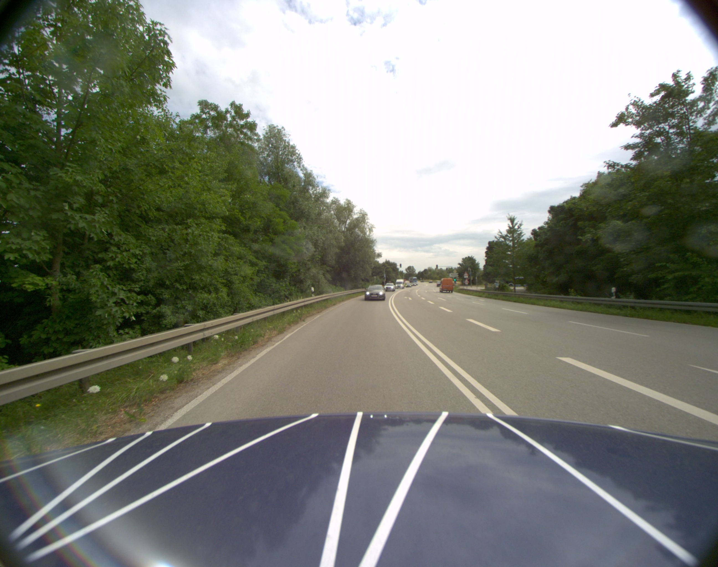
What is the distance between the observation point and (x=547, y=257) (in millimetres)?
24888

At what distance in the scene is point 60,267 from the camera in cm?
482

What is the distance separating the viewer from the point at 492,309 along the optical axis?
16.5 metres

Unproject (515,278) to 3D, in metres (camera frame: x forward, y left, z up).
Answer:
(29.38, -18.09, 0.85)

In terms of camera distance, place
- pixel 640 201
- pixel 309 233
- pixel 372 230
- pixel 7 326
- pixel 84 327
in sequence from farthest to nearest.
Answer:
pixel 372 230 > pixel 309 233 > pixel 640 201 > pixel 7 326 > pixel 84 327

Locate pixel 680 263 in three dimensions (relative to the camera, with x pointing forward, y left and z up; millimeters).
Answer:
(11533, -14648, 1061)

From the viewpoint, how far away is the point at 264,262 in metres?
13.3

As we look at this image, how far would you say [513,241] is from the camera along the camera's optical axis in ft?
91.5

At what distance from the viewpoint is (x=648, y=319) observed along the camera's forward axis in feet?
35.7

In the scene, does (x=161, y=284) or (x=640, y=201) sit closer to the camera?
(x=161, y=284)

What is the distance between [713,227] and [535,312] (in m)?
7.96

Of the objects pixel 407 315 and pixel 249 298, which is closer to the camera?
pixel 249 298

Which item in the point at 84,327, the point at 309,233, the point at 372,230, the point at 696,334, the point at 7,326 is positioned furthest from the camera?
the point at 372,230

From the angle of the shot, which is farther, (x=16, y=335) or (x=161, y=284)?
(x=161, y=284)

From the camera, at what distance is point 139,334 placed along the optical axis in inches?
238

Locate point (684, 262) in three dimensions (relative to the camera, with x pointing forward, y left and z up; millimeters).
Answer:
(11429, -14701, 1060)

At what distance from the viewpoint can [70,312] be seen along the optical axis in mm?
4506

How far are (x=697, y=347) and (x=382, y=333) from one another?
813 centimetres

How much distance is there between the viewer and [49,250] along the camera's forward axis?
4.31 meters

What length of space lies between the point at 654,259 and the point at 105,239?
19816 mm

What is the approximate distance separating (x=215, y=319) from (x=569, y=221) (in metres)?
29.1

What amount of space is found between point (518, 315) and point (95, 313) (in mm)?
15737

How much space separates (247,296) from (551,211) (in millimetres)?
31030
